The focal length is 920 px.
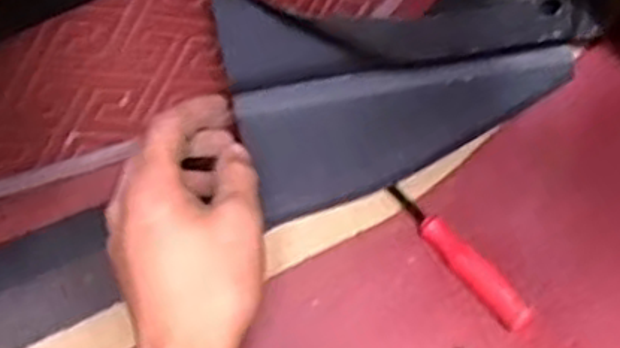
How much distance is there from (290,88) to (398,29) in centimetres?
8.4

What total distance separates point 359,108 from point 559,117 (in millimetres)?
129

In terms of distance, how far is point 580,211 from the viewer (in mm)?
570

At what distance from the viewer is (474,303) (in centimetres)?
57.2

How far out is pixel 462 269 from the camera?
57.5 centimetres

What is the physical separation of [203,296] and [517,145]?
282mm

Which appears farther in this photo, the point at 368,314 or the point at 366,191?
the point at 366,191

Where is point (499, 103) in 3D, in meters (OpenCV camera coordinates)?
(0.122, -0.045, 0.593)

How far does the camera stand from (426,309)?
569 millimetres

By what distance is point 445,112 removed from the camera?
1.942 feet

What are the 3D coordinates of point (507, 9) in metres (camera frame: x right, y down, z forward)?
(0.113, -0.094, 0.525)

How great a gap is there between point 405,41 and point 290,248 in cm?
15.4

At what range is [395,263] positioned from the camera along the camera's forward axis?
22.97 inches

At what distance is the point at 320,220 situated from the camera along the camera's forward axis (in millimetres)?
599

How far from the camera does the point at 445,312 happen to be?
0.572m

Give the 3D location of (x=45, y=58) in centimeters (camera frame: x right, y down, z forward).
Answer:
(-15.2, -6.6, 53.4)

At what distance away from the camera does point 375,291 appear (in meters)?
0.569

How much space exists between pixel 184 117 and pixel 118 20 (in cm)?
12.9

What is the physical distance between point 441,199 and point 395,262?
0.056m

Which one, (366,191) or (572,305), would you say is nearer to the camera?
(572,305)
